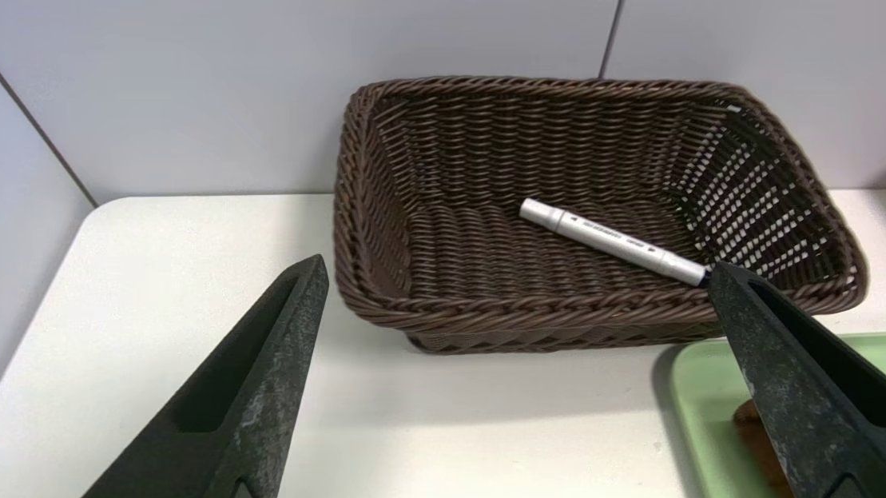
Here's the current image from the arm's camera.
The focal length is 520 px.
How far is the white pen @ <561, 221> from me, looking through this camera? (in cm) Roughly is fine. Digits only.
39

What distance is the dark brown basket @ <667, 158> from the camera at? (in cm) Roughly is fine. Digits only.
41

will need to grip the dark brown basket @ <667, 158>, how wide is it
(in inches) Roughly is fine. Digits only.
7

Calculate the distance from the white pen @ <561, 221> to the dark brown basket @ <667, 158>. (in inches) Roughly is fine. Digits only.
4

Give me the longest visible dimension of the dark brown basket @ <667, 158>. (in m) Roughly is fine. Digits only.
0.30

